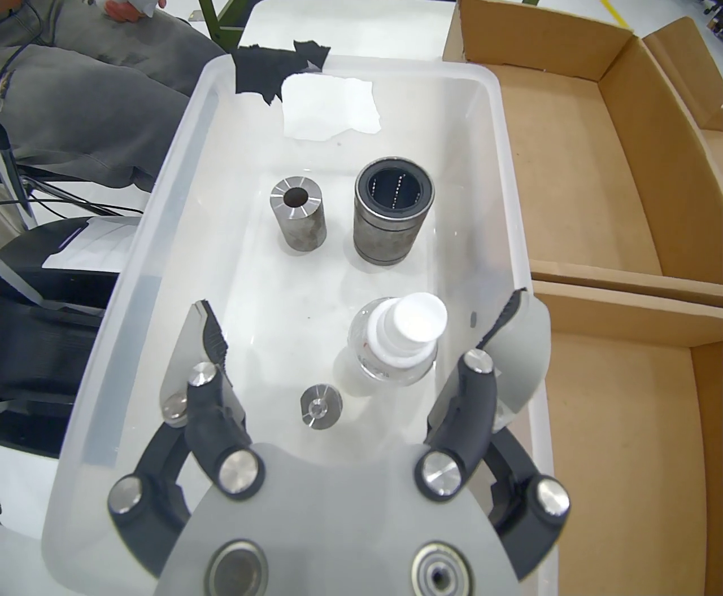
| the small steel disc distance from lens | 15.6 centimetres |
| length of the white paper scrap | 7.3 centimetres |
| d(the white paper scrap seen at [331, 110], the small steel disc seen at [319, 406]) | 21.3 centimetres |
| the white paper scrap width | 4.5 centimetres |
